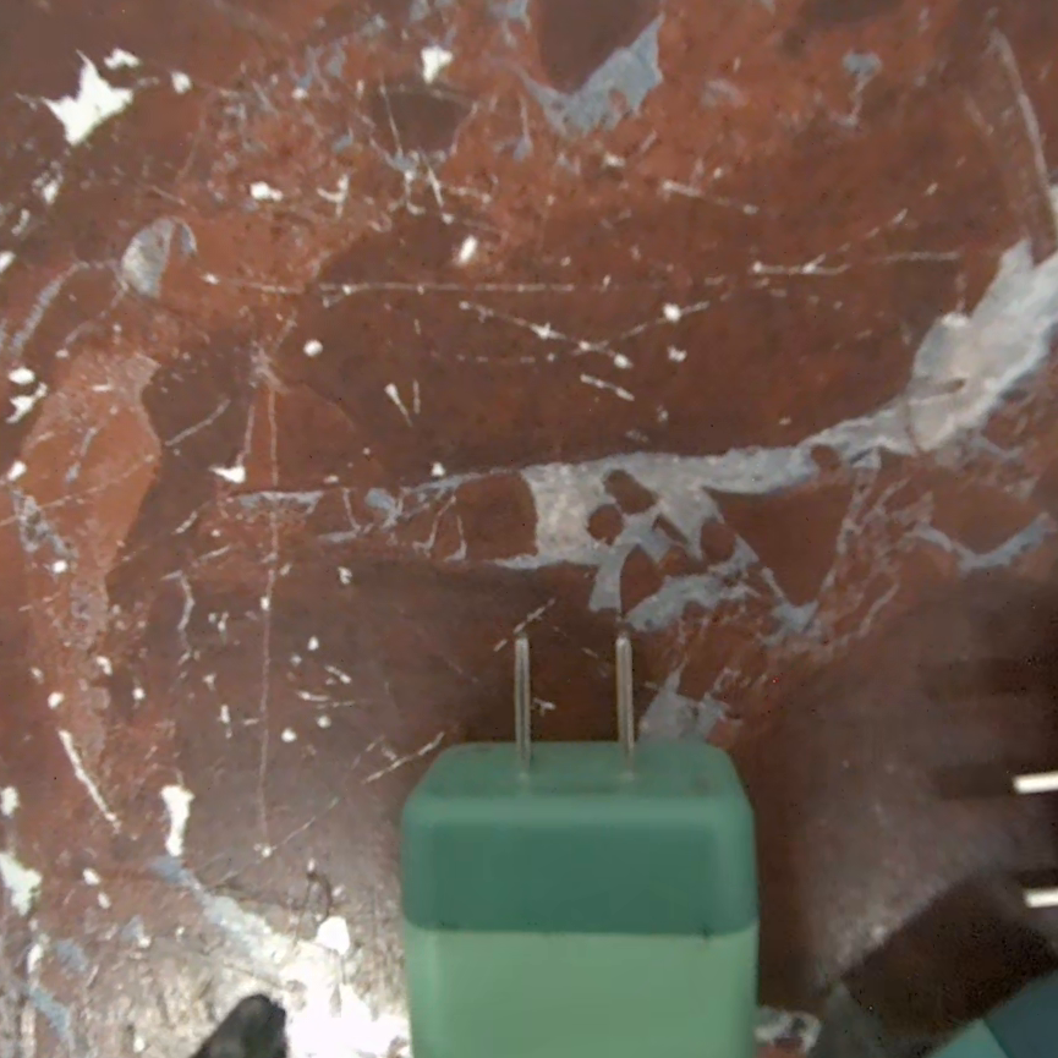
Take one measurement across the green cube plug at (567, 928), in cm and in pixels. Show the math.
Actual span ≈ 4.1 cm
Endpoints: (403, 928), (757, 928)
Span in pixels = 757 - 403 = 354 px
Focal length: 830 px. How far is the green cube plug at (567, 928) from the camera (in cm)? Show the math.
Depth = focal length · actual span / span in pixels = 830 · 4.1 / 354 = 9.6 cm
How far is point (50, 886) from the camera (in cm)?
12.9
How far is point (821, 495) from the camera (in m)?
0.11
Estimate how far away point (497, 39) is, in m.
0.12
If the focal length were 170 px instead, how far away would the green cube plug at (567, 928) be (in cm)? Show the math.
Depth = focal length · actual span / span in pixels = 170 · 4.1 / 354 = 2.0 cm
